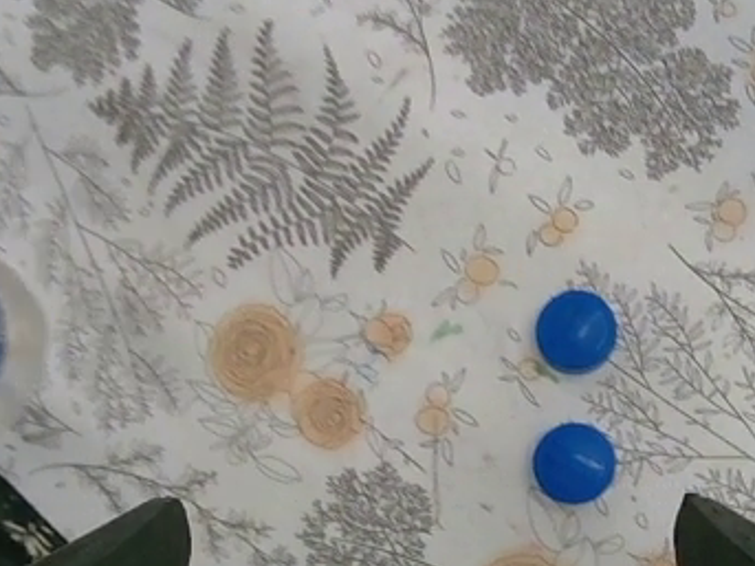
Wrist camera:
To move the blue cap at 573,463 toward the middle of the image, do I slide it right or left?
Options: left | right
left
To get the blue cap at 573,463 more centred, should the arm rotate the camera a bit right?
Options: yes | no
yes
